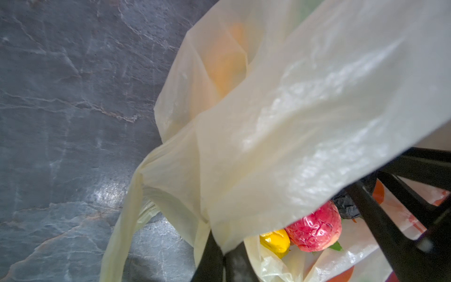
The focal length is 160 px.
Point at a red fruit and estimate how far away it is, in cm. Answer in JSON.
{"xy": [315, 229], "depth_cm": 11.9}
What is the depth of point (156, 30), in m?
0.113
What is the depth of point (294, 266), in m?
0.133
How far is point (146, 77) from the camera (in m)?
0.113
